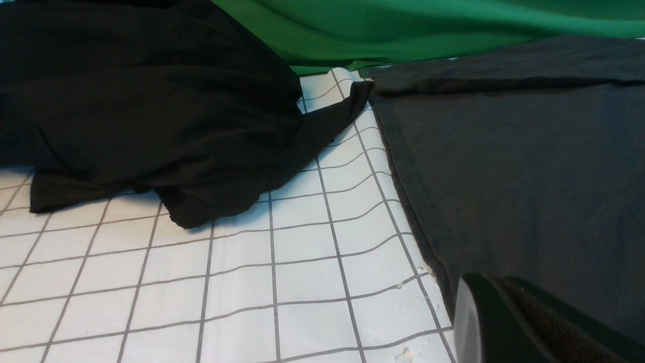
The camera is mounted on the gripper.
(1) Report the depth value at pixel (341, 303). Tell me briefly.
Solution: From where the picture was taken, pixel (341, 303) is about 0.29 m away.
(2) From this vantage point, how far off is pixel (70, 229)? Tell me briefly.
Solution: Measured from the camera, pixel (70, 229) is 0.38 m away.
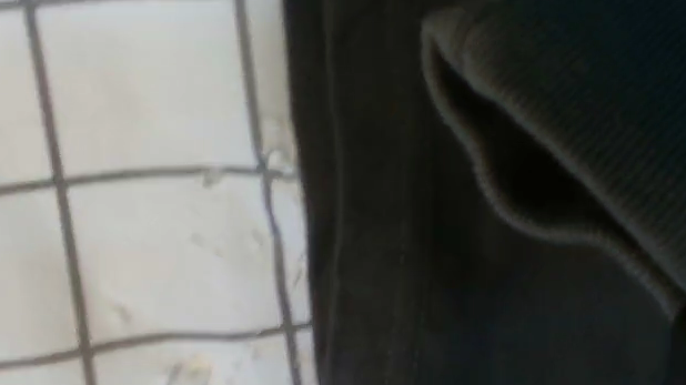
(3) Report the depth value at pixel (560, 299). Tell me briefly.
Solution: From where the picture was taken, pixel (560, 299) is about 0.24 m away.
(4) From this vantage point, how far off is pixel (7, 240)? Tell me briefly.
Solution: Measured from the camera, pixel (7, 240) is 0.23 m away.
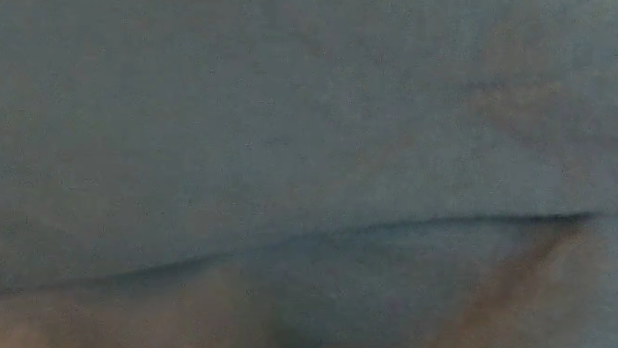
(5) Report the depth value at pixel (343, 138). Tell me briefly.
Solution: From where the picture was taken, pixel (343, 138) is about 0.20 m away.
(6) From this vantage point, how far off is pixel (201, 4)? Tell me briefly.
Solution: Measured from the camera, pixel (201, 4) is 0.20 m away.
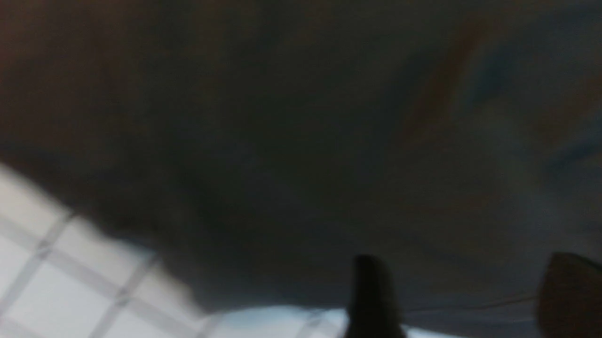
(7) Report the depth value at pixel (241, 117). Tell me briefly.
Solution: From where the picture was taken, pixel (241, 117) is about 0.23 m away.
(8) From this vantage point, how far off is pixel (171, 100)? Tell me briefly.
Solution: Measured from the camera, pixel (171, 100) is 0.22 m away.
